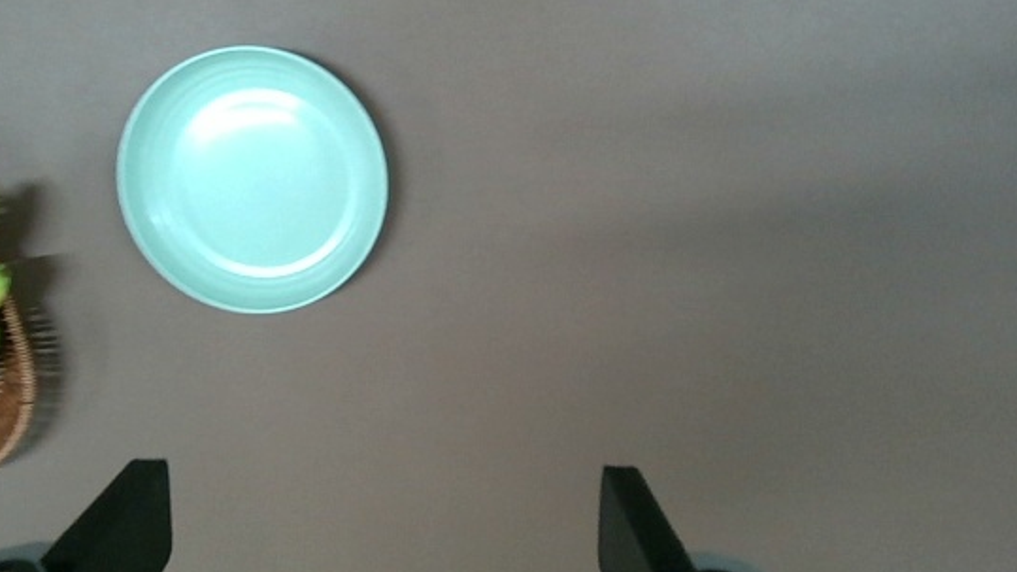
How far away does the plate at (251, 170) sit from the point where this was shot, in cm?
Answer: 55.7 centimeters
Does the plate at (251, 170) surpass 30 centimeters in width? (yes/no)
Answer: No
